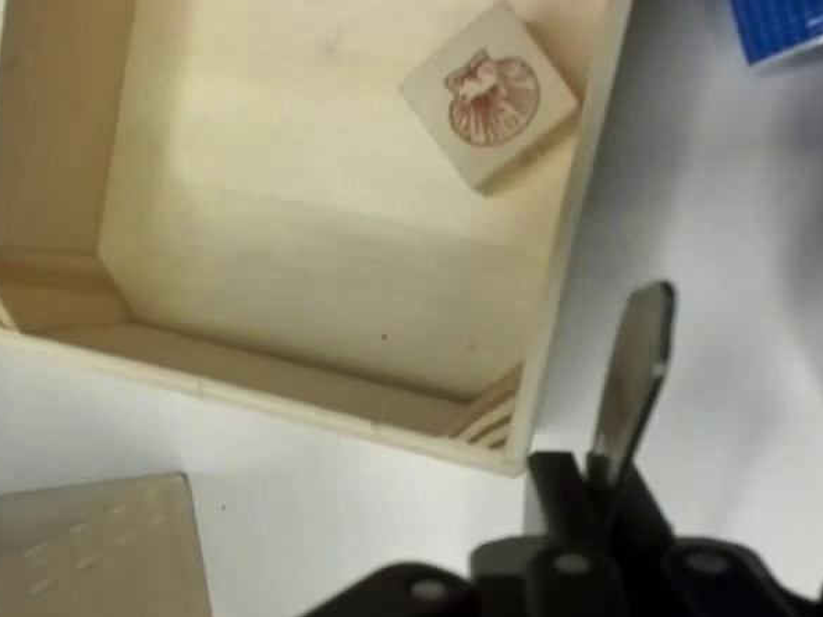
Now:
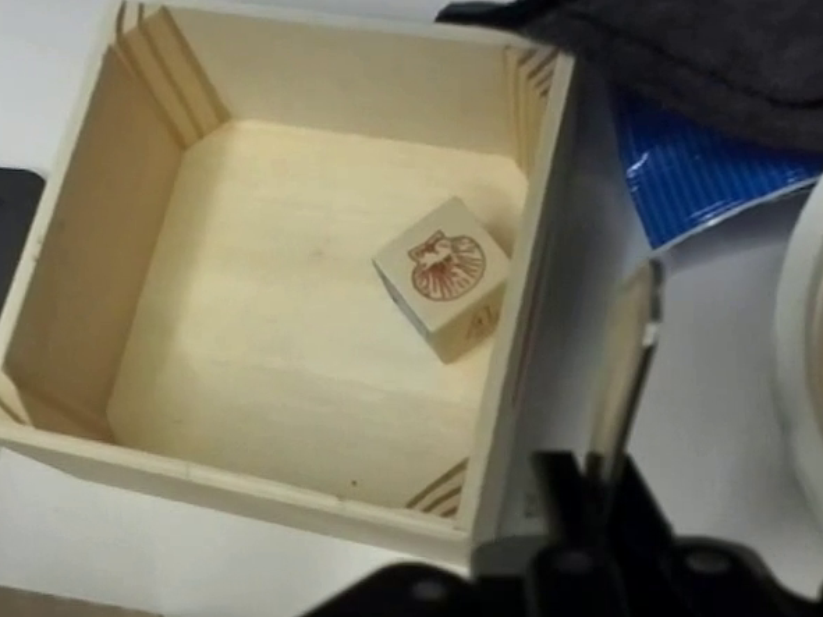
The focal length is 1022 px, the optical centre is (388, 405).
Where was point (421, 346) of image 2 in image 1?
[463, 185]
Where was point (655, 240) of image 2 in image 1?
[752, 51]
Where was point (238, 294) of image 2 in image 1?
[237, 105]
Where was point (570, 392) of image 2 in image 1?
[635, 238]
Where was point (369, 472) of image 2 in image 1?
[401, 326]
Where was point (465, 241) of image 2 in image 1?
[515, 65]
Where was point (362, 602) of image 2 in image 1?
on the gripper
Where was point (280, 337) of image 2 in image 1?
[291, 162]
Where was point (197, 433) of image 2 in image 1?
[203, 277]
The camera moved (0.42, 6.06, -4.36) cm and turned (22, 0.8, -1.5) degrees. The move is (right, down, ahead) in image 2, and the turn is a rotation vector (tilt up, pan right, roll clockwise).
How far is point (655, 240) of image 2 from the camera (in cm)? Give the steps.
Match in image 1: (752, 51)
Lens distortion: small
Without the rotation = (752, 51) rotated by (-22, -0.8, 1.5) degrees = (721, 466)
Disparity in y = 466 - 240 = 226 px
Pixels from centre = 466 - 405 = 61 px
Depth = (focal length * move down - pixels from centre * move ahead) / disparity = (1022 * 6.06 - 61 * (-4.36)) / 226 = (6193.32 - (-265.96)) / 226 = 6459.28 / 226 = 28.6 cm
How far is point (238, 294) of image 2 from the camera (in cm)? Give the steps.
Match in image 1: (237, 105)
Lens distortion: small
Without the rotation = (237, 105) rotated by (-22, -0.8, 1.5) degrees = (231, 502)
Disparity in y = 502 - 294 = 208 px
Pixels from centre = 502 - 405 = 97 px
Depth = (focal length * move down - pixels from centre * move ahead) / disparity = (1022 * 6.06 - 97 * (-4.36)) / 208 = (6193.32 - (-422.92)) / 208 = 6616.24 / 208 = 31.8 cm
